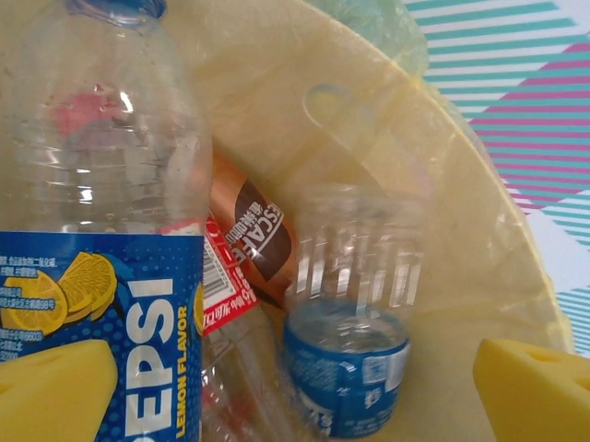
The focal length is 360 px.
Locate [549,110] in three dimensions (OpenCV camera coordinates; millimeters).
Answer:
(157, -67, 217)

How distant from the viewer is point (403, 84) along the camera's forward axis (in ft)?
0.55

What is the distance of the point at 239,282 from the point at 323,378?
57mm

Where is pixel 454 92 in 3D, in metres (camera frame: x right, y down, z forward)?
(0.107, -0.085, 0.235)

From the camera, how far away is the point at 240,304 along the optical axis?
151 millimetres

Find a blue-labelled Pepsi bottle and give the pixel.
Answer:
(101, 276)

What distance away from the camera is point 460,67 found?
222 mm

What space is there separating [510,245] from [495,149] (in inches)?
4.50

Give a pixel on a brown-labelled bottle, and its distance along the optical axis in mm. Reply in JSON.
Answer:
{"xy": [253, 231], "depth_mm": 196}

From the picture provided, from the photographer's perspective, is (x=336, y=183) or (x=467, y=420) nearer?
(x=467, y=420)

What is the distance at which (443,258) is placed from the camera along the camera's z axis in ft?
0.62

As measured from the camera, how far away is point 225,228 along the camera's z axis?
19.2 cm

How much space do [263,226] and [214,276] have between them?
58mm

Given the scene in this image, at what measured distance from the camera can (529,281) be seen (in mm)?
156

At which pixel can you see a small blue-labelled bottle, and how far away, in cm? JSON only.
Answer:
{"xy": [346, 368], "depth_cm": 15.7}

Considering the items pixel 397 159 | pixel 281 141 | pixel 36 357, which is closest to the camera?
pixel 36 357

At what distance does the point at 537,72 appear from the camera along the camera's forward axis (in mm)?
205

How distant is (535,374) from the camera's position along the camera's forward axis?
0.233 feet

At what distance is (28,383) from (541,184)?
29.7 cm

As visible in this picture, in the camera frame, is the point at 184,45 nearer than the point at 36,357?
No
